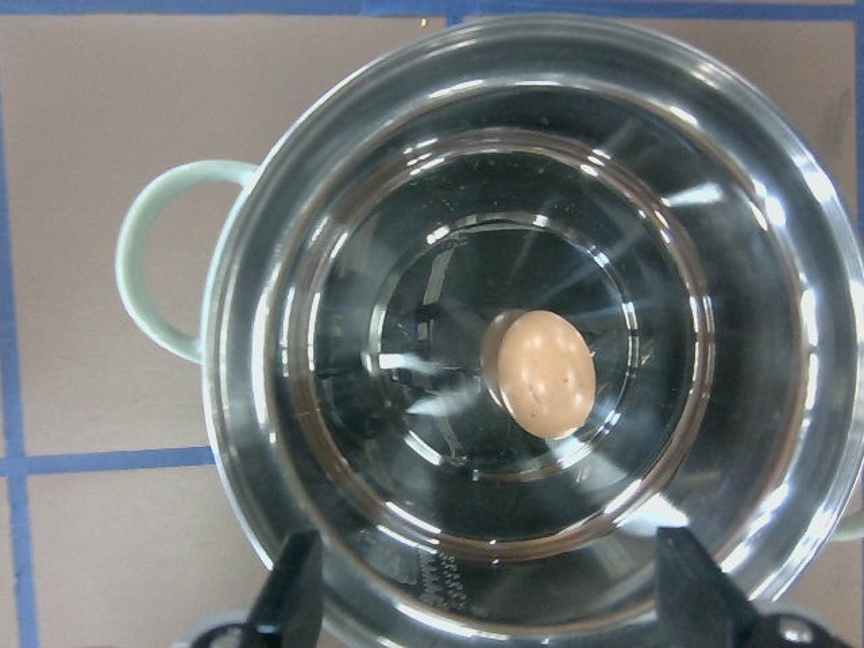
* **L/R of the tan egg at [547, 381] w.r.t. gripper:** Right
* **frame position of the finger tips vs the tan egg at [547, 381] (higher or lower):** Lower
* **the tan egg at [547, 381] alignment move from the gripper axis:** 3.4 cm to the right; 2.4 cm up
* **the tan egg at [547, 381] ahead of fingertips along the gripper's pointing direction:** 10.0 cm
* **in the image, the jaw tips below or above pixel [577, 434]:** Below
